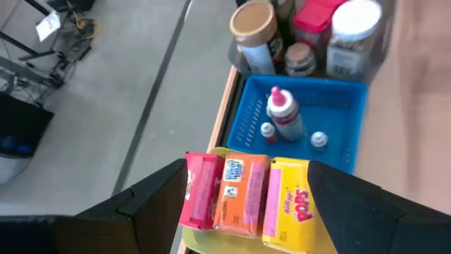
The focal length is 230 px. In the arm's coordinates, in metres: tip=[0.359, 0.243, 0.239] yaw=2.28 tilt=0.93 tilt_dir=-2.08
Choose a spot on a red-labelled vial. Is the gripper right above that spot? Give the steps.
Red-labelled vial: pixel (266, 128)
Going straight down, the gripper lands at: (289, 203)
Error right in the picture ≈ -0.031 m
Error up in the picture ≈ 0.111 m
Picture right, in the arm's axes = (cos(yaw), sin(yaw)) = (cos(2.28), sin(2.28)) = (-0.651, 0.759)
Picture up, in the arm's axes = (-sin(yaw), cos(yaw)) = (-0.759, -0.651)
Move = error right · picture right + error up · picture up = -0.031 · (-0.651, 0.759) + 0.111 · (-0.759, -0.651) = (-0.064, -0.096) m
New position = tip + move = (0.359, 0.243) + (-0.064, -0.096) = (0.295, 0.147) m
Length of the move = √((-0.064)² + (-0.096)²) = 0.115 m
Lined up (within 0.02 m)? 0.115 ≥ 0.02, so no
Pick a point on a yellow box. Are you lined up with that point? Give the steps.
Yellow box: pixel (290, 214)
Going straight down, the gripper lands at: (289, 203)
Error right in the picture ≈ -0.001 m
Error up in the picture ≈ -0.009 m
Picture right, in the arm's axes = (cos(yaw), sin(yaw)) = (cos(2.28), sin(2.28)) = (-0.651, 0.759)
Picture up, in the arm's axes = (-sin(yaw), cos(yaw)) = (-0.759, -0.651)
Move = error right · picture right + error up · picture up = -0.001 · (-0.651, 0.759) + (-0.009) · (-0.759, -0.651) = (0.007, 0.005) m
New position = tip + move = (0.359, 0.243) + (0.007, 0.005) = (0.366, 0.248) m
Length of the move = √(0.007² + 0.005²) = 0.009 m
Lined up (within 0.02 m)? 0.009 < 0.02, so yes
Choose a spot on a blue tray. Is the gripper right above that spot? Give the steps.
Blue tray: pixel (331, 99)
Going straight down, the gripper lands at: (289, 203)
Error right in the picture ≈ 0.056 m
Error up in the picture ≈ 0.147 m
Picture right, in the arm's axes = (cos(yaw), sin(yaw)) = (cos(2.28), sin(2.28)) = (-0.651, 0.759)
Picture up, in the arm's axes = (-sin(yaw), cos(yaw)) = (-0.759, -0.651)
Move = error right · picture right + error up · picture up = 0.056 · (-0.651, 0.759) + 0.147 · (-0.759, -0.651) = (-0.148, -0.053) m
New position = tip + move = (0.359, 0.243) + (-0.148, -0.053) = (0.211, 0.190) m
Length of the move = √((-0.148)² + (-0.053)²) = 0.157 m
Lined up (within 0.02 m)? 0.157 ≥ 0.02, so no
